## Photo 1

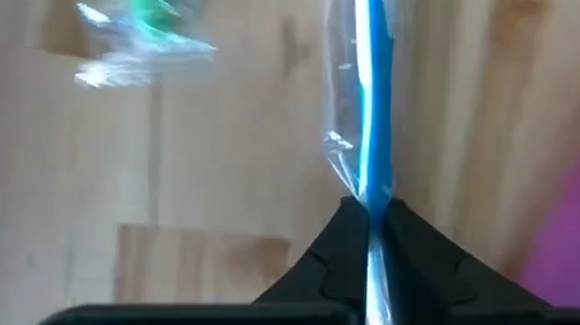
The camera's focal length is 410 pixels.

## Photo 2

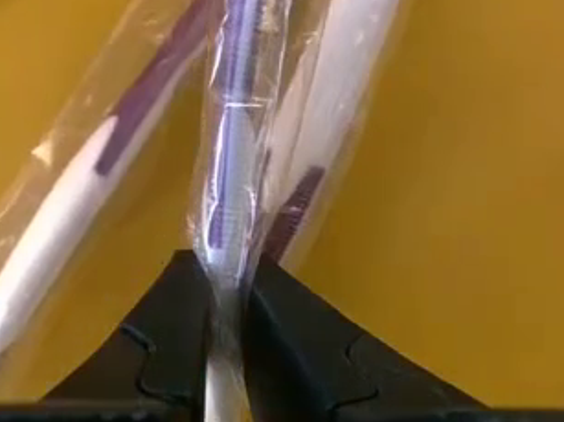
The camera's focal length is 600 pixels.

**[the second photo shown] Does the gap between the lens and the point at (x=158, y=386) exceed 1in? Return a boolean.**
true

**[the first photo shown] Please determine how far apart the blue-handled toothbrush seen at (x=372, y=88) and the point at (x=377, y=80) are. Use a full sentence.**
The 3D distance between the blue-handled toothbrush seen at (x=372, y=88) and the point at (x=377, y=80) comes to 0.1in.

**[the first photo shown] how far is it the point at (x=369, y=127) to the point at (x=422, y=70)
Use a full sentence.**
Measured point to point, the point at (x=369, y=127) and the point at (x=422, y=70) are 0.8in apart.

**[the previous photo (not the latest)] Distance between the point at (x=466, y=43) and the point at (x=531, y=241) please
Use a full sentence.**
The real-world distance between the point at (x=466, y=43) and the point at (x=531, y=241) is approximately 2.2in.

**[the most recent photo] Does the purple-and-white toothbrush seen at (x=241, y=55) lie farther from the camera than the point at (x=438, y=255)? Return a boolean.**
false

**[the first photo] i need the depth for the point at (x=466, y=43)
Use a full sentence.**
The photo places the point at (x=466, y=43) at a depth of 4.0in.

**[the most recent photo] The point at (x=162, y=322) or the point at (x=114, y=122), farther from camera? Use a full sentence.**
Given the point at (x=162, y=322) and the point at (x=114, y=122), the farther one from the lens is the point at (x=114, y=122).

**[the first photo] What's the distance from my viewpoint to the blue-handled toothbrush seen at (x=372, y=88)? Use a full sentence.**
From where the picture was taken, the blue-handled toothbrush seen at (x=372, y=88) is about 4.0in away.

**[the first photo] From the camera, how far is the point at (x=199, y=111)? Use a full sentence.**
The distance between the lens and the point at (x=199, y=111) is 3.9in.

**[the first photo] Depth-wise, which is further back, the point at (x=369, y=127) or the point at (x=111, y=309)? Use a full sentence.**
Of the point at (x=369, y=127) and the point at (x=111, y=309), the more distant from the viewpoint is the point at (x=369, y=127).

